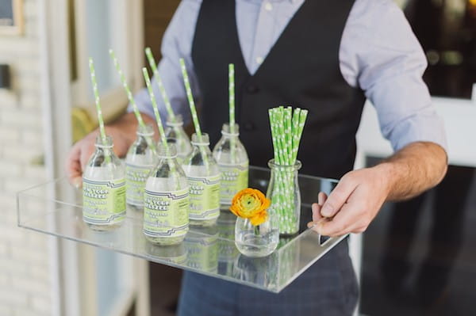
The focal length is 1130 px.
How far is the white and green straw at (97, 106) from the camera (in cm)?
166.1
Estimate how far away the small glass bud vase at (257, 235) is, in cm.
160.9
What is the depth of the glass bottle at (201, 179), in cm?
168.5
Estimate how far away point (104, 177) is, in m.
1.663
